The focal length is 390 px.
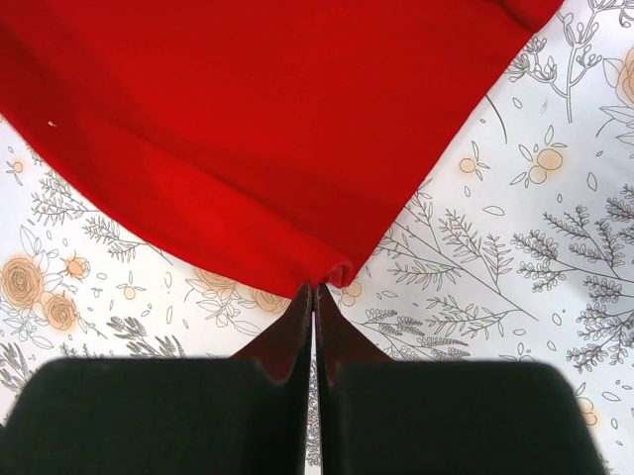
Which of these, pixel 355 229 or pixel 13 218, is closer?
pixel 355 229

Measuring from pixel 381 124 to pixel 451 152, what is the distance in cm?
4.3

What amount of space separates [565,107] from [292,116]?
150mm

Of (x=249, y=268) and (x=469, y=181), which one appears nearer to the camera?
(x=469, y=181)

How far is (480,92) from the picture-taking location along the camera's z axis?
0.212m

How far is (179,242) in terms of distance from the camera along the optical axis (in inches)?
10.02

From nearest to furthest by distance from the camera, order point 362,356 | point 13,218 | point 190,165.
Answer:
point 362,356
point 190,165
point 13,218

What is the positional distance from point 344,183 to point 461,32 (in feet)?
0.341

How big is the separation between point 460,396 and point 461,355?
0.706 ft

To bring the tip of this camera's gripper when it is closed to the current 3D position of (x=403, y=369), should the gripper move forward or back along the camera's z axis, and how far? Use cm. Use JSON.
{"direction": "back", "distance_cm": 11.6}

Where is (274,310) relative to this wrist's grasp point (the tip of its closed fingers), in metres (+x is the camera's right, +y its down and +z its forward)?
(-0.026, 0.025, 0.102)

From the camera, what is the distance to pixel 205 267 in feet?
0.847

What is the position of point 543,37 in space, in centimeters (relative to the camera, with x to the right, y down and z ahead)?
(12.1, -11.0, 20.5)

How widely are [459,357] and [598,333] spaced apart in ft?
0.244

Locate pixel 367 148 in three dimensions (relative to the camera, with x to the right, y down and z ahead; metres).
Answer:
(0.029, -0.054, 0.227)

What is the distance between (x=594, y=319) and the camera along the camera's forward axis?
0.687 feet

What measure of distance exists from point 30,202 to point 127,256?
9.3cm

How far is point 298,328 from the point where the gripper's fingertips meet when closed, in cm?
5.2

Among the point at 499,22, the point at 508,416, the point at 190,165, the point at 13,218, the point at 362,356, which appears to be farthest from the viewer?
the point at 13,218

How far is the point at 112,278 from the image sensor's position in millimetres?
279

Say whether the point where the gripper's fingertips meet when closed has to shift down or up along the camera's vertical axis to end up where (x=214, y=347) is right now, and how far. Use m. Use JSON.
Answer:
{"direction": "down", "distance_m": 0.053}

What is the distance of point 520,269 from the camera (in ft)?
0.710

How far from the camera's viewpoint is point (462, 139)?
0.219 m

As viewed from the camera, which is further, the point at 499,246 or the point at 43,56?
the point at 43,56

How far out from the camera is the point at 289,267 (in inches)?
8.92

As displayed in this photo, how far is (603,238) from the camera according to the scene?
0.675 ft

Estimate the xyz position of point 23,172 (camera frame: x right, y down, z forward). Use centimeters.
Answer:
(-22.2, -5.2, 29.0)
